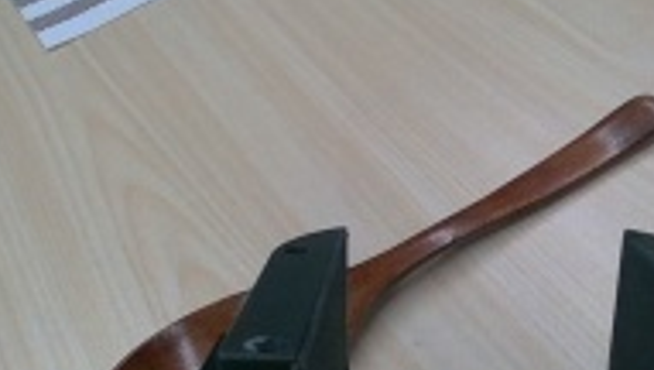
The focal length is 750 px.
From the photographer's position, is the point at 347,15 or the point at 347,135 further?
the point at 347,15

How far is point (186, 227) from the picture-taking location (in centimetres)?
24.1

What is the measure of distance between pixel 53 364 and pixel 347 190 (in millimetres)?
100

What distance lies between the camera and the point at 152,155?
0.871ft

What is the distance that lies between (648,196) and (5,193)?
212 mm

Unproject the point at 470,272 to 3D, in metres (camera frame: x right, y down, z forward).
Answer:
(0.041, 0.025, 0.208)

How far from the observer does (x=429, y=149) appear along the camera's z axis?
0.241 meters

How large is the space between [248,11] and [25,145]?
98 millimetres

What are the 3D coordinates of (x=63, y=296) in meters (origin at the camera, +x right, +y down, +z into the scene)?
(-0.079, 0.034, 0.234)

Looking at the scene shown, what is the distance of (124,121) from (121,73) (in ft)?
0.091

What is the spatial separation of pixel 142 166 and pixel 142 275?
46 mm

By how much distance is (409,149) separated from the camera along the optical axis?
24.3 centimetres

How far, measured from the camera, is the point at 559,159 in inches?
8.73

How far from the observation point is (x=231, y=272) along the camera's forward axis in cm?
22.6

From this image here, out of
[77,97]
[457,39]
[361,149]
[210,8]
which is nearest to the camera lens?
[361,149]

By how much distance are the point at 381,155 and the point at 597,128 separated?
0.226 feet

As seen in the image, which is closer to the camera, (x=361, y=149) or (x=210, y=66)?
(x=361, y=149)

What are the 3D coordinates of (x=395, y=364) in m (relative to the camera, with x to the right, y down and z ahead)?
(0.018, 0.048, 0.195)

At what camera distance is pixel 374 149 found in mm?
246

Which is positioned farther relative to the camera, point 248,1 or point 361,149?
point 248,1

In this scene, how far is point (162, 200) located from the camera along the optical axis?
25.1cm

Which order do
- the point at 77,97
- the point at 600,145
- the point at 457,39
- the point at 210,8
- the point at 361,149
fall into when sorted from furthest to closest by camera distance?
the point at 210,8
the point at 77,97
the point at 457,39
the point at 361,149
the point at 600,145

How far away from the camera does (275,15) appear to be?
11.94 inches
